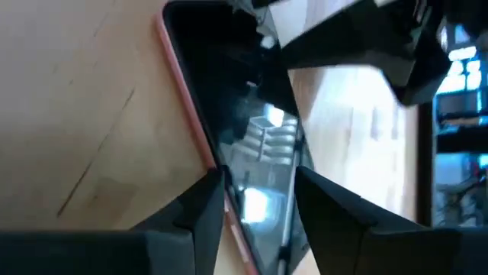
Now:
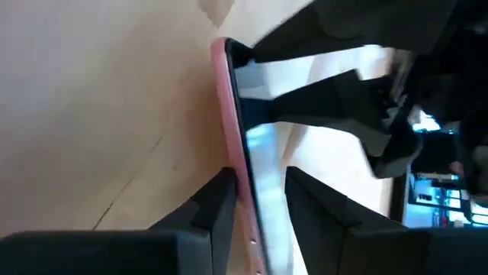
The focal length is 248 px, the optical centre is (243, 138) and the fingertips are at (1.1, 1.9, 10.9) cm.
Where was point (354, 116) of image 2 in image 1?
[373, 46]
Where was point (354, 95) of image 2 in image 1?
[373, 23]
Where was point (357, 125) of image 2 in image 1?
[377, 56]
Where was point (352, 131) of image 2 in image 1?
[373, 63]
